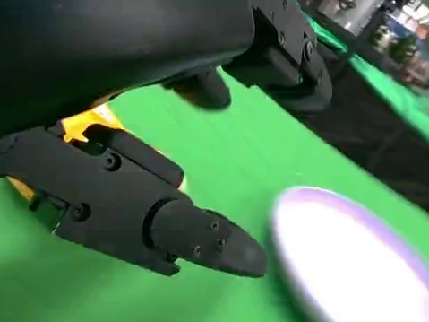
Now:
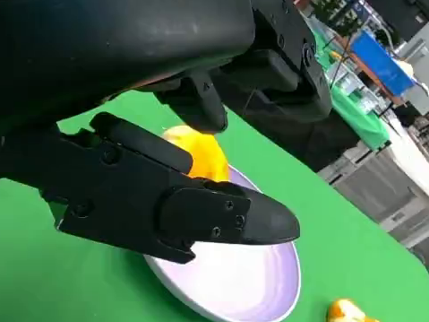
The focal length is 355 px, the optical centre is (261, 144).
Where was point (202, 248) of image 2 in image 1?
[347, 293]
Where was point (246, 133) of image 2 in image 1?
[377, 189]
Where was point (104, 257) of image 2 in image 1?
[249, 284]
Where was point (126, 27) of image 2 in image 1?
on the gripper
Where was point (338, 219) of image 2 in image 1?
out of view
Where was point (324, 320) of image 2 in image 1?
out of view
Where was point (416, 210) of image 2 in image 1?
out of view
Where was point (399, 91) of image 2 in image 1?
out of view
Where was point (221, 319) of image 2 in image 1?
out of view
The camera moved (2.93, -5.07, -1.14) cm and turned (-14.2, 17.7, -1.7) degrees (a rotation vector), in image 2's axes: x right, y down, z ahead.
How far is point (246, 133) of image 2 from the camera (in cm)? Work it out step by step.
Same point in image 1: (377, 189)
Lens distortion: small
Corrected for the turn = (377, 189) rotated by (14.2, -17.7, 1.7) degrees = (263, 102)
Disparity in y = 102 − 133 = -31 px
Pixels from centre = 102 − 144 = -42 px
Depth = (focal length × move down − pixels from centre × move ahead) ÷ disparity = (355 × (-5.07) − (-42) × (-1.14)) ÷ (-31) = (-1799.85 − 47.88) ÷ (-31) = -1847.73 ÷ (-31) = 59.6 cm
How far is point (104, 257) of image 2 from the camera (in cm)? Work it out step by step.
Same point in image 1: (249, 284)
Lens distortion: small
Corrected for the turn = (249, 284) rotated by (14.2, -17.7, 1.7) degrees = (135, 192)
Disparity in y = 192 − 257 = -65 px
Pixels from centre = 192 − 144 = 48 px
Depth = (focal length × move down − pixels from centre × move ahead) ÷ disparity = (355 × (-5.07) − 48 × (-1.14)) ÷ (-65) = (-1799.85 − (-54.72)) ÷ (-65) = -1745.13 ÷ (-65) = 26.8 cm
